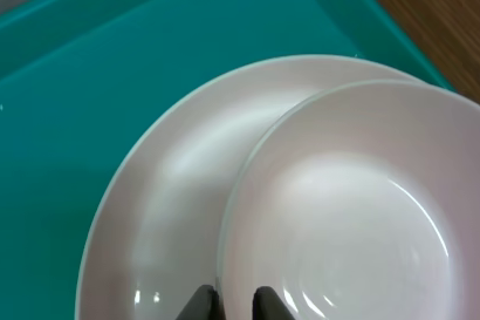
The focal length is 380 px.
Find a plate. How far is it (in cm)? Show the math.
Location: (150, 216)
Endpoints: (75, 316), (328, 56)
Size in the image = sqrt((328 - 75)^2 + (316 - 56)^2) = 363 px
Real size ≈ 13.5 cm
Distance = focal length * real size / size in the image = 380 * 13.5 / 363 = 14.1 cm
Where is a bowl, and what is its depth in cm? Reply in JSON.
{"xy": [391, 227], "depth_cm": 14.9}
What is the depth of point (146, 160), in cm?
13.7
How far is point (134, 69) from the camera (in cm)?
16.9
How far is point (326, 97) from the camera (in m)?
0.125
